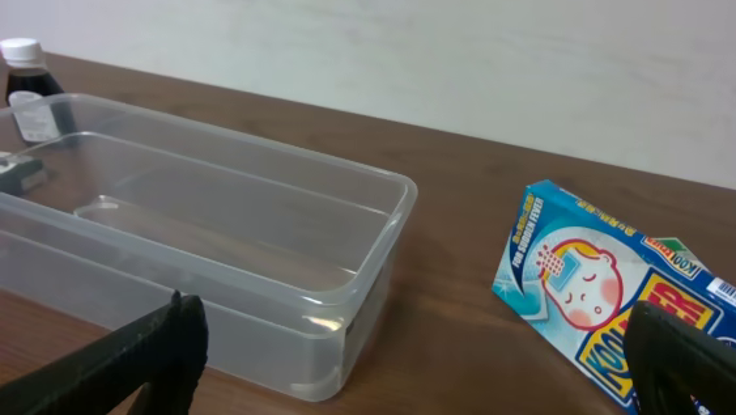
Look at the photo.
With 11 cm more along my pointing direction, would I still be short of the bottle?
yes

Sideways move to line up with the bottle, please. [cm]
It comes to 29.0 cm left.

